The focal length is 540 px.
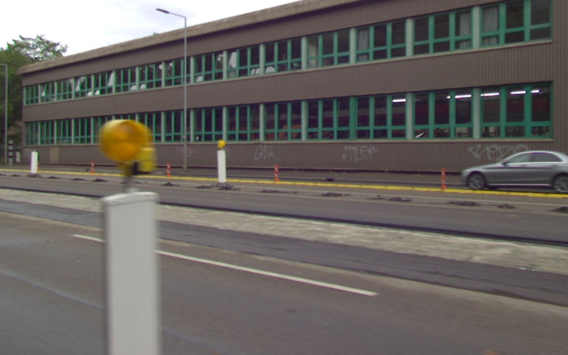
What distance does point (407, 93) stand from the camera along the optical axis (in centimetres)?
2872

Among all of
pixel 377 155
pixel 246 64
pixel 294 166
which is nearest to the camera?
pixel 377 155

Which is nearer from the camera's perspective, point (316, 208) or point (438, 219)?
point (438, 219)

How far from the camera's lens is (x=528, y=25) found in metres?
24.8

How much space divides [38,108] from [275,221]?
52.9 meters

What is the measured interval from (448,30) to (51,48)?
49.4m

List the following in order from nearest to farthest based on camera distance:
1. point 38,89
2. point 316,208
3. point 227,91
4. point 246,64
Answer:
point 316,208
point 227,91
point 246,64
point 38,89

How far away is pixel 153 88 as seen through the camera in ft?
143

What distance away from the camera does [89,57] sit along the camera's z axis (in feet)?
161

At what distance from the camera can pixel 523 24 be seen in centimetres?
2481

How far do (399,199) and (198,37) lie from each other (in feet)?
95.8

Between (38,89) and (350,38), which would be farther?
(38,89)

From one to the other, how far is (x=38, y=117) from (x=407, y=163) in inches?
1701

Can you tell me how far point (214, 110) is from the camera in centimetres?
3880

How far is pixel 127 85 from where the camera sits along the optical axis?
45828mm

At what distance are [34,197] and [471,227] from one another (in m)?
14.7

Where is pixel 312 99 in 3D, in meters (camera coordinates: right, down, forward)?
(1.76, -4.64, 32.78)

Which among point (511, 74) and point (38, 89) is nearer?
point (511, 74)

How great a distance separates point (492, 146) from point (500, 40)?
4901 millimetres

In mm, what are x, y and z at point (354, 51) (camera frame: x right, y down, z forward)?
(4063, -7061, 30843)

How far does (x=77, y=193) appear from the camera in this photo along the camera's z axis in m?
18.3

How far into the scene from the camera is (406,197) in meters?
15.1

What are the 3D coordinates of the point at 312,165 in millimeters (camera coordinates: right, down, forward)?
(1754, -711, 32890)
